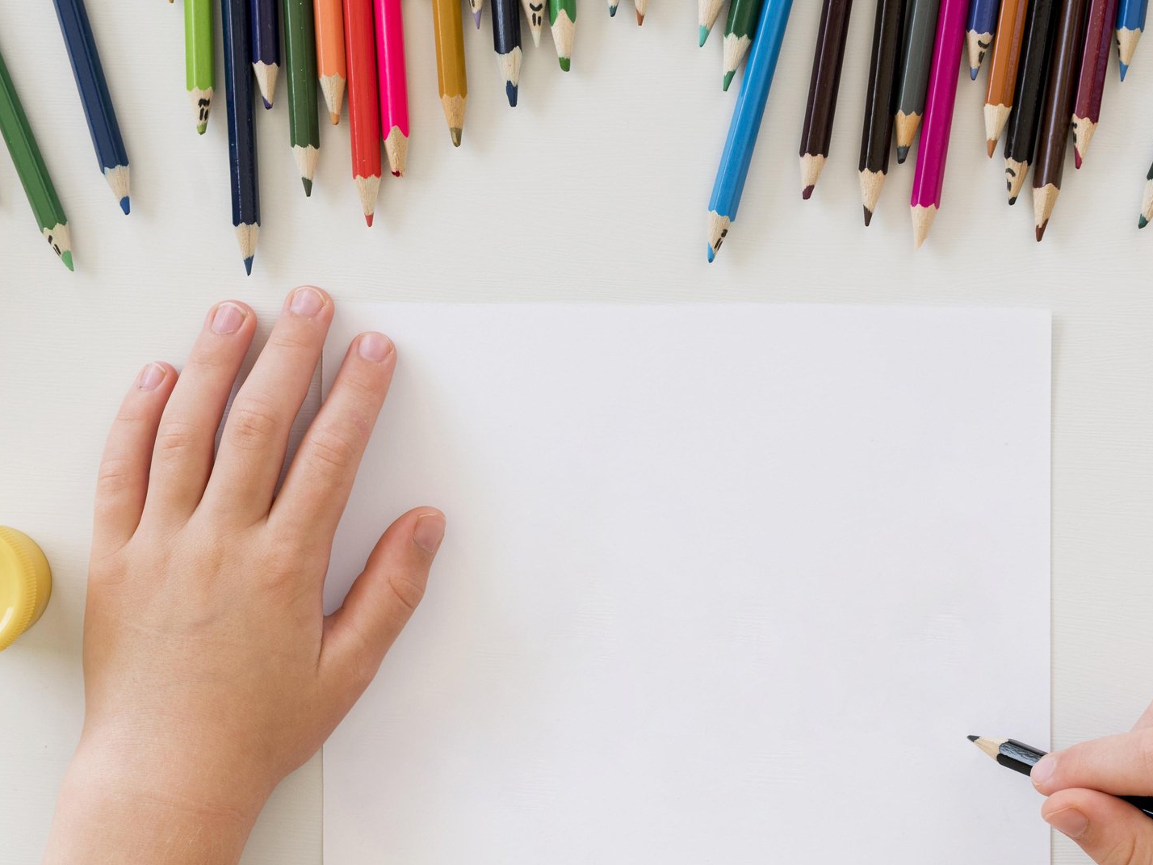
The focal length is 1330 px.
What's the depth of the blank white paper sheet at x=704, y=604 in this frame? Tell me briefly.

Close to 15.9 inches.

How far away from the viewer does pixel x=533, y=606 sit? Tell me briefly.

Approximately 15.9 inches.

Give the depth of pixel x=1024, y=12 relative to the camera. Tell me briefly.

I'd estimate 15.4 inches.

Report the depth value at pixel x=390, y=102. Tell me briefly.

15.4 inches or so.

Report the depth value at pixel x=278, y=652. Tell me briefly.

About 15.2 inches.

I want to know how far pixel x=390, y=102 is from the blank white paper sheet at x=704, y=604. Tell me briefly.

Somewhere around 6.9 inches.

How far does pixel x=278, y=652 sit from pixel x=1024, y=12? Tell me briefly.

My estimate is 11.3 inches.

